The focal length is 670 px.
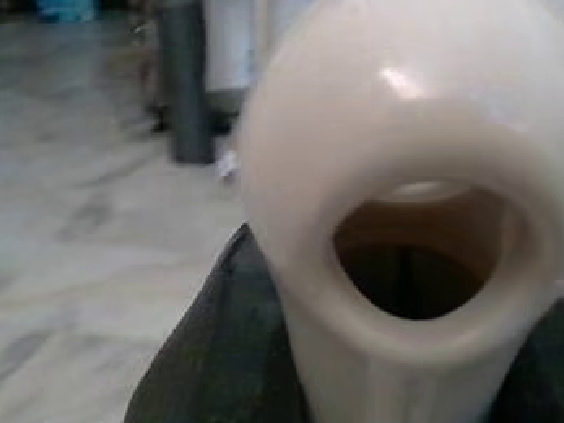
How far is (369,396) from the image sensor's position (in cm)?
6.1

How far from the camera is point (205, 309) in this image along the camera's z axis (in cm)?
7.2

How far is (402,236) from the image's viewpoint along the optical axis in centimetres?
6.1

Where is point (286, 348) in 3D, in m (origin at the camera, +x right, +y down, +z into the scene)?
(0.001, 0.014, 0.067)

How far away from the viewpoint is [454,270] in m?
0.06

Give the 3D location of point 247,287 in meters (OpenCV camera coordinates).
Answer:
(-0.003, 0.008, 0.071)

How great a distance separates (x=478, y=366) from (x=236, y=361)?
0.02 metres

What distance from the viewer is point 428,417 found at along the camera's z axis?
6.2cm

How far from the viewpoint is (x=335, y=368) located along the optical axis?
0.198ft

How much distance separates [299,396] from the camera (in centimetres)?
6.6

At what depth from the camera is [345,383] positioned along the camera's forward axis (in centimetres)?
6.1

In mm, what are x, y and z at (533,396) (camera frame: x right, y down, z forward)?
(26, 19, 68)

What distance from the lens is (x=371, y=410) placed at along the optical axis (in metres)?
0.06
